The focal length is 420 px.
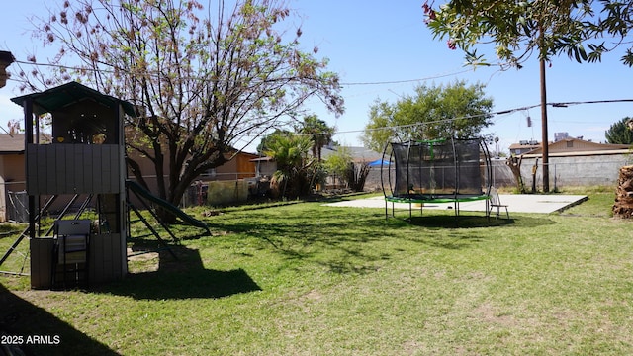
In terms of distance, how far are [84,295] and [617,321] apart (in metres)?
6.34

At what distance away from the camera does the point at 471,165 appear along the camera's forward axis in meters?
13.3

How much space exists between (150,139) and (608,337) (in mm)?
12469

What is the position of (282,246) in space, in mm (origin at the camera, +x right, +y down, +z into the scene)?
(-734, 1479, 9094)

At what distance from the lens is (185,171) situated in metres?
13.6

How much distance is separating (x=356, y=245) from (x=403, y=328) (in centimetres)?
472

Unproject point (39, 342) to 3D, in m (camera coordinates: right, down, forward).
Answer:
(-2.66, 1.58, 4.06)

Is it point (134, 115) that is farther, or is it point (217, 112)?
point (217, 112)

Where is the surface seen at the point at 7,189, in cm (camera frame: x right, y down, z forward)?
(-1178, 43, 1611)

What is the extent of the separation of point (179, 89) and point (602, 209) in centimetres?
1416

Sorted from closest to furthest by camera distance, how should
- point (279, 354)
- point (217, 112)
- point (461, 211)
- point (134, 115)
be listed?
point (279, 354) → point (134, 115) → point (217, 112) → point (461, 211)

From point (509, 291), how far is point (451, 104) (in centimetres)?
3311

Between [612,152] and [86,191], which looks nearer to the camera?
[86,191]

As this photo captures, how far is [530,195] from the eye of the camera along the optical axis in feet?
70.2

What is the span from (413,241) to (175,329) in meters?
6.05

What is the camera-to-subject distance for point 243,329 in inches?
169

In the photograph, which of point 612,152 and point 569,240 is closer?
point 569,240

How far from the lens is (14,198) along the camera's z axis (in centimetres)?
1475

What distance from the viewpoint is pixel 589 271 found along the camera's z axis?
20.2ft

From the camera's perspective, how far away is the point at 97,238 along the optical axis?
6.48 metres

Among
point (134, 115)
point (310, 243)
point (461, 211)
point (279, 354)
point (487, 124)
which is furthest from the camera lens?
point (487, 124)

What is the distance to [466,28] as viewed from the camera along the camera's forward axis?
3346mm

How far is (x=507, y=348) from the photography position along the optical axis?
3.67 meters
